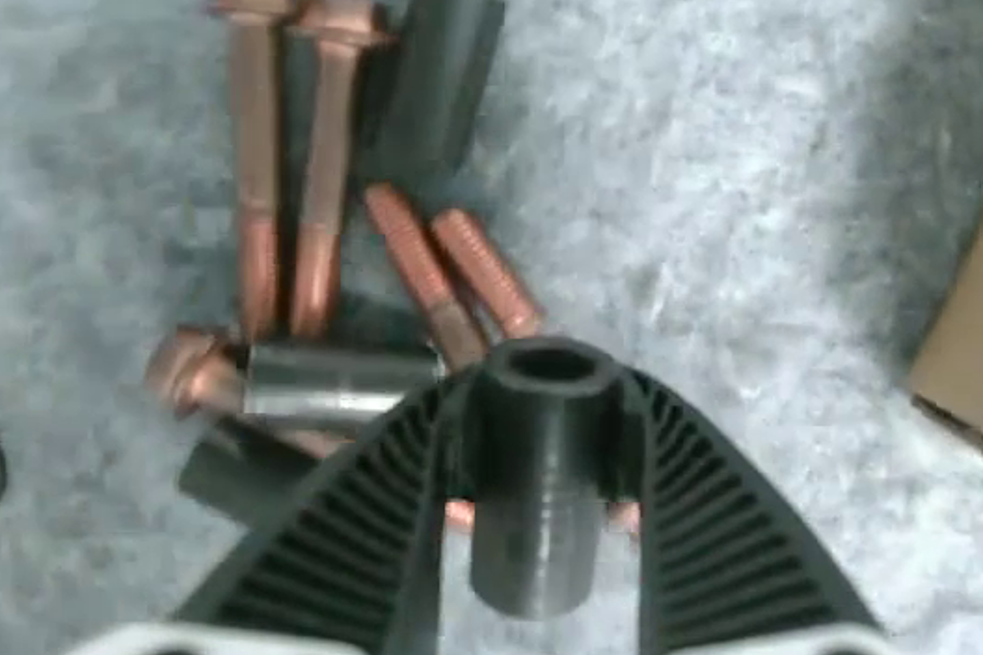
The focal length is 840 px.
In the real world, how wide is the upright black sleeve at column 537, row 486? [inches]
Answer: Around 0.9 in
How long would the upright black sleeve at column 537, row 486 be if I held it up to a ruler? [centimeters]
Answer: Around 4.0 cm
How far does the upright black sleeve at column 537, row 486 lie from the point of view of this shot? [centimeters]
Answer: Around 11.5 cm
